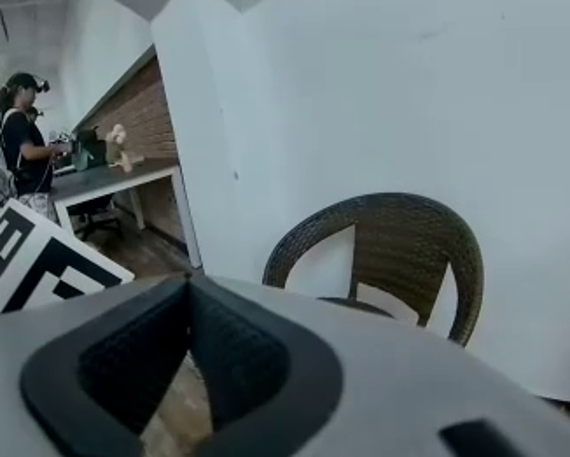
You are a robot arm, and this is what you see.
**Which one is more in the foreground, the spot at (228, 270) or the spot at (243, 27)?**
The spot at (243, 27) is nearer the lens.

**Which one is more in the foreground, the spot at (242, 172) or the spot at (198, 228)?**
The spot at (242, 172) is nearer the lens.

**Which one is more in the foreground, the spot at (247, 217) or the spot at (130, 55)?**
The spot at (247, 217) is nearer the lens.

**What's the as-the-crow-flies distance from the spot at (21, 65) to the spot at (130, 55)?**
Approximately 457.1 centimetres.

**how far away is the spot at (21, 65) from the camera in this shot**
Depth: 263.8 centimetres.

